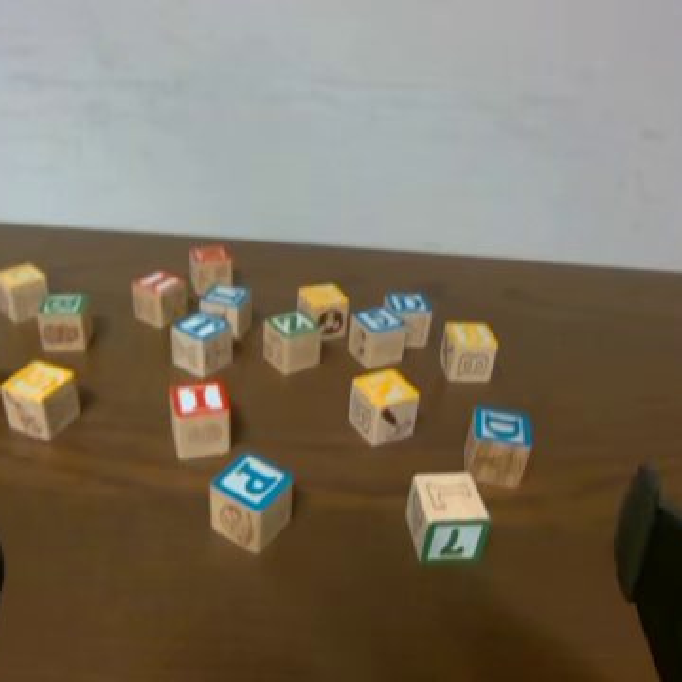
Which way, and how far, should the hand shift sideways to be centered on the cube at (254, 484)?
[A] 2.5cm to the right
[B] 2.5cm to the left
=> [B]
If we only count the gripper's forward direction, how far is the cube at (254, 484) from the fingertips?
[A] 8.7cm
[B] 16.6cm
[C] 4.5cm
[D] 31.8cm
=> [B]
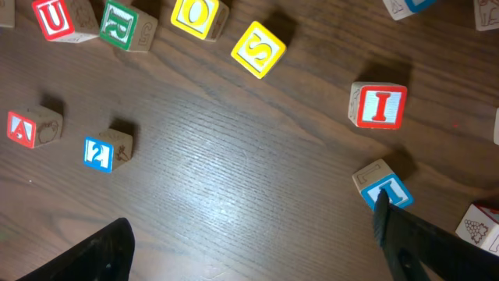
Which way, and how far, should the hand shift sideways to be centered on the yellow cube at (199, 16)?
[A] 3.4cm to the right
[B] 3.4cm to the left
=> [B]
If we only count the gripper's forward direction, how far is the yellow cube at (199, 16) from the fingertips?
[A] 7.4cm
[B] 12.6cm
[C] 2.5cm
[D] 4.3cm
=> [B]
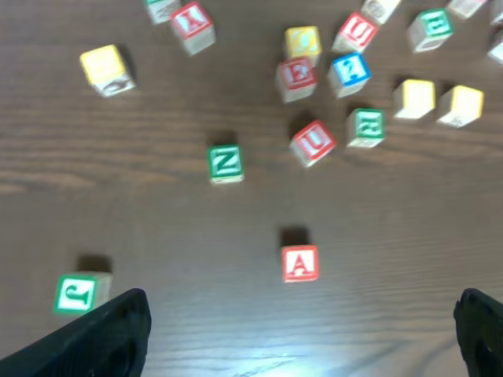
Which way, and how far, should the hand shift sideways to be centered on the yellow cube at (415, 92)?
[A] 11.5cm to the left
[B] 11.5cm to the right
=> [B]
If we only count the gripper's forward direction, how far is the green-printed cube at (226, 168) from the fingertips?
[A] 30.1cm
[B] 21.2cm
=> [B]
